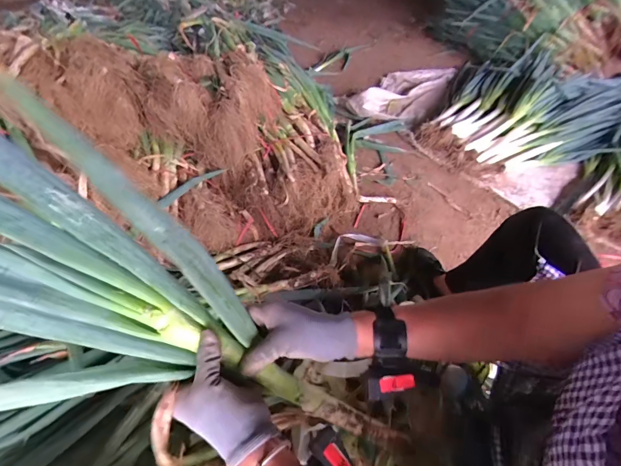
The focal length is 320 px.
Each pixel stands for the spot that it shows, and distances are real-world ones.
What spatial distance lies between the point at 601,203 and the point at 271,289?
44.60 inches

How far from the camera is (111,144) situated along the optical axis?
2.637 feet

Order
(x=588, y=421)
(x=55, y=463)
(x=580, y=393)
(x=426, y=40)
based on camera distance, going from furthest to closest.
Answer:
(x=426, y=40), (x=55, y=463), (x=580, y=393), (x=588, y=421)

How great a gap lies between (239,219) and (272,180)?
162mm

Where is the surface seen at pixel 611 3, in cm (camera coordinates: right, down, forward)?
(158.1, -120.9, 169.3)

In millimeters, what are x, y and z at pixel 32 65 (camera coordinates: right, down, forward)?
(-659, -396, 764)

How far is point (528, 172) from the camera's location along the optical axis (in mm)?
1246

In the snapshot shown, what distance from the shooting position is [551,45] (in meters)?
1.640

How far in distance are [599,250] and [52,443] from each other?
148.2 cm

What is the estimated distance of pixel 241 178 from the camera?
1.023m

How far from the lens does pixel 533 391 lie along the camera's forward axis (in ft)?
1.421

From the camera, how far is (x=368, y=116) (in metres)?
1.440

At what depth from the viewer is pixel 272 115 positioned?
1.065 meters

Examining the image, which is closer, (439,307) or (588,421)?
(588,421)

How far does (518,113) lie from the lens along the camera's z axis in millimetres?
1310

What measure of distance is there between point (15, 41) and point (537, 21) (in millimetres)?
2197

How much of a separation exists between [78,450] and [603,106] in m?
1.991

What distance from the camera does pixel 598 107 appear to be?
1.309 metres

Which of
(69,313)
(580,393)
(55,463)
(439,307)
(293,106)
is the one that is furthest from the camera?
(293,106)

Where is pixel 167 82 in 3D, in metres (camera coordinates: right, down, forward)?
(-0.387, -0.409, 0.872)

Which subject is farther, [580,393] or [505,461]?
[505,461]

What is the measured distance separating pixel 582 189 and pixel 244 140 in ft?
4.055

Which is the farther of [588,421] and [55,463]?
[55,463]
